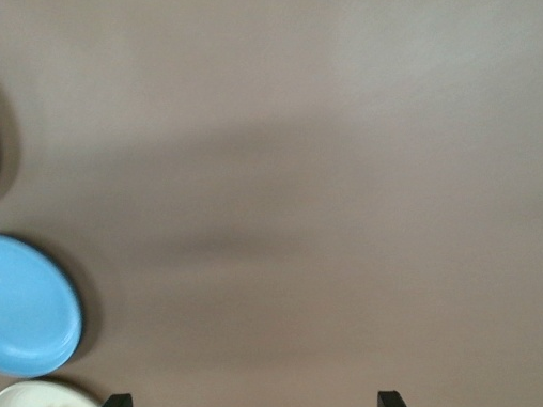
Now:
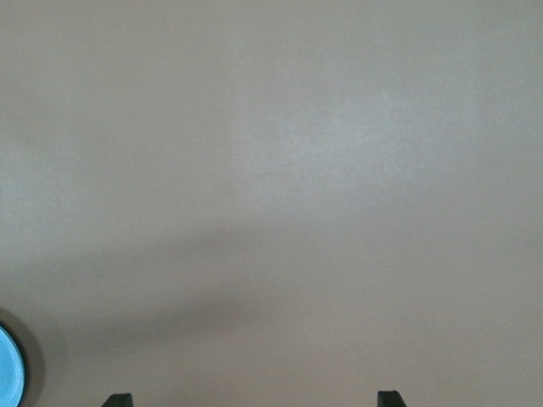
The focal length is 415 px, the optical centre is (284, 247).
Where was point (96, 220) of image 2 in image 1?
[154, 140]
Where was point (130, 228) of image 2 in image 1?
[197, 152]
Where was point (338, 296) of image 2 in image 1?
[455, 254]
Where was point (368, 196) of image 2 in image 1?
[520, 123]
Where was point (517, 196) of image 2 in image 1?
out of view
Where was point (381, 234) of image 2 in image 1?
[528, 178]
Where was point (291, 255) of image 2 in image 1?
[401, 199]
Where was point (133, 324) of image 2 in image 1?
[198, 268]
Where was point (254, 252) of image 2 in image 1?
[353, 192]
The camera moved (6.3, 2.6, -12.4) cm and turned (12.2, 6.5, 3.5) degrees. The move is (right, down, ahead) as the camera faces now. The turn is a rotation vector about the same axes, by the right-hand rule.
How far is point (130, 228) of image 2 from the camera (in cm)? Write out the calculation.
In image 1: (197, 152)
Lens distortion: small
With the camera's turn undone = (197, 152) rotated by (-12.2, -6.5, -3.5) degrees = (146, 247)
Parallax in y = 247 - 228 = 19 px
Pixels from centre = 247 - 247 = 0 px
Depth = (focal length · move down - pixels from centre · move ahead) / parallax = (415 · 2.6 - 0 · (-12.4)) / 19 = (1079 - 0) / 19 = 1079 / 19 = 56.8 cm
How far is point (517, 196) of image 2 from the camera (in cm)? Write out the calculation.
In image 1: out of view, so can't triangulate
Depth ≈ 56.3 cm
